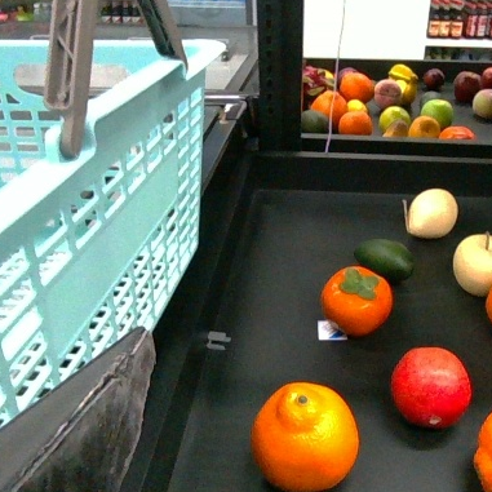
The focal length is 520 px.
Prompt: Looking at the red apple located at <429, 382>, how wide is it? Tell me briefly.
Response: The span of the red apple located at <429, 382> from edge to edge is 79mm.

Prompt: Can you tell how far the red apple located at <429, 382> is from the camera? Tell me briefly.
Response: Relative to the camera, the red apple located at <429, 382> sits at a depth of 512mm.

